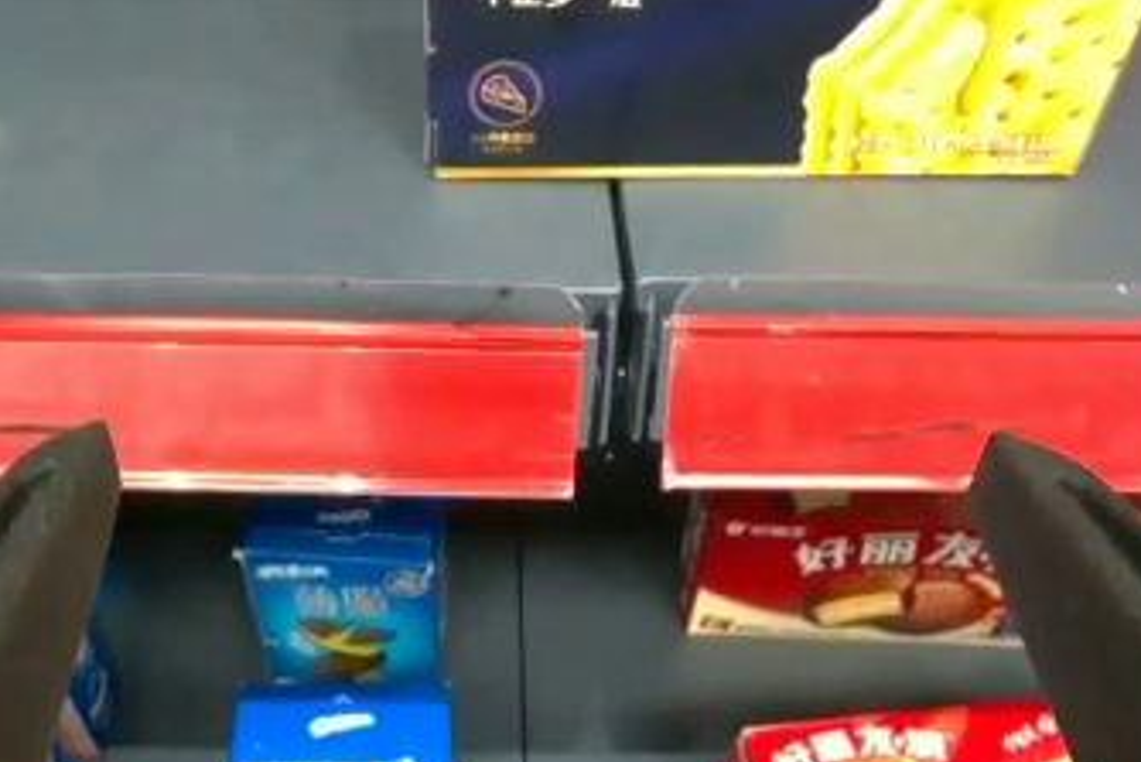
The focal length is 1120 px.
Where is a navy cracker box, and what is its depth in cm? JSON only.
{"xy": [678, 25], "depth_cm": 25.0}
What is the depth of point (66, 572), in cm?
10.6
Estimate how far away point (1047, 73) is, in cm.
25.5
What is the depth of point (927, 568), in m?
0.613
